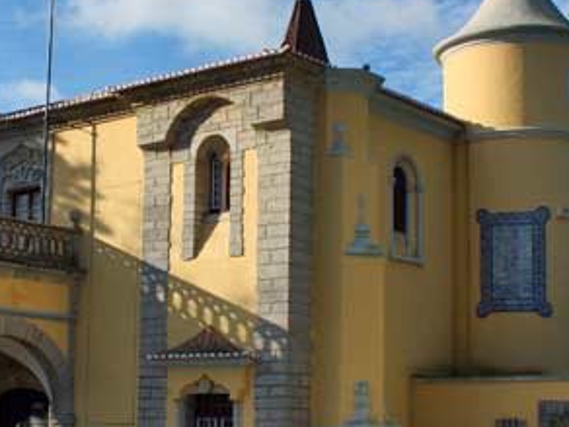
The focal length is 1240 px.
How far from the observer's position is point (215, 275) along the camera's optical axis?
21123mm

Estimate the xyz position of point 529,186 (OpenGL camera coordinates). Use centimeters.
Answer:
(454, 50, -2360)

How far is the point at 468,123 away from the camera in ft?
79.2

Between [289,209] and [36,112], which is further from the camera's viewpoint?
[36,112]

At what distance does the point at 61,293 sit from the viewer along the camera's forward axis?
889 inches

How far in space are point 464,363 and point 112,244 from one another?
6938 mm

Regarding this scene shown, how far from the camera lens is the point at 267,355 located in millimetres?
20108

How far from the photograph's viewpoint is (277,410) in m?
19.8

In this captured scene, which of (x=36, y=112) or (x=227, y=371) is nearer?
(x=227, y=371)

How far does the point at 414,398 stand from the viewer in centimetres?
2203

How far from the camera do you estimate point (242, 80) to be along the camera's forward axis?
21.0m

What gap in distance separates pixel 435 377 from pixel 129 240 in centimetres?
600

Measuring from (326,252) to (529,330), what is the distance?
4842mm

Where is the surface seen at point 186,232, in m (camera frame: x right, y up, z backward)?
(-1.72, -0.34, -21.65)

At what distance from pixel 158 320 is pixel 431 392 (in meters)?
4.96

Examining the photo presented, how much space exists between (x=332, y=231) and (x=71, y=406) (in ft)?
19.4

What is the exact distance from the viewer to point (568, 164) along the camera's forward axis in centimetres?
2402

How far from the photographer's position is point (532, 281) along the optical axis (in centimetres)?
2336

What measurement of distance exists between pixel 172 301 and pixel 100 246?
2148 millimetres

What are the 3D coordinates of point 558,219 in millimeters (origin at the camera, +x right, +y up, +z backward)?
(5079, -118, -23607)
